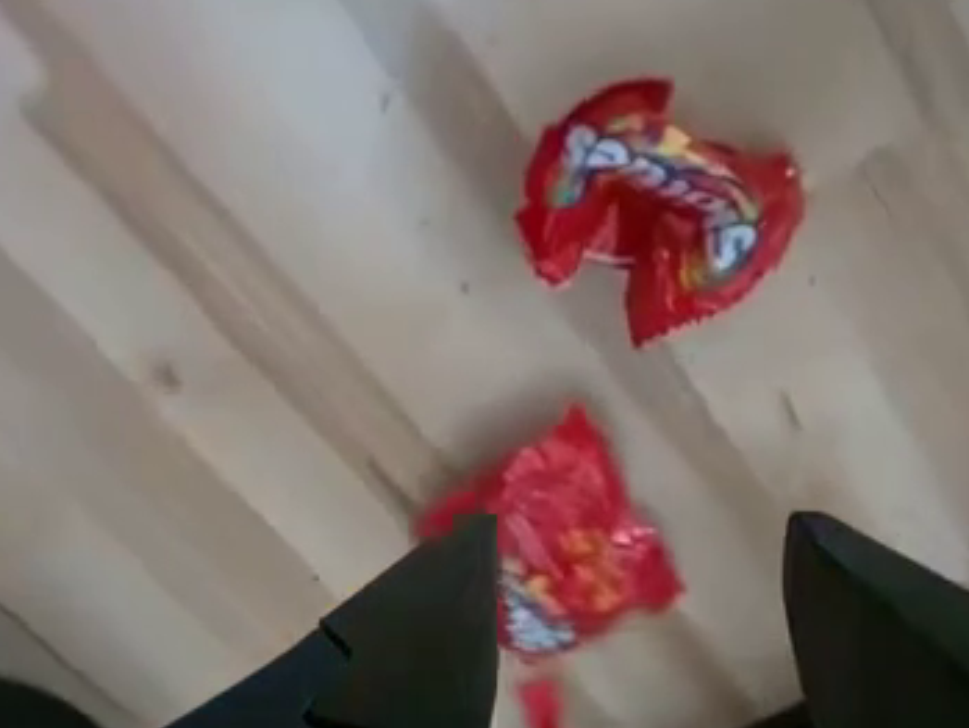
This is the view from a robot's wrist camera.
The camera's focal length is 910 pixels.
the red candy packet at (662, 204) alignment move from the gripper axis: 0.009 meters to the right, 0.025 meters up
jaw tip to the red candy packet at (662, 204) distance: 0.125 meters
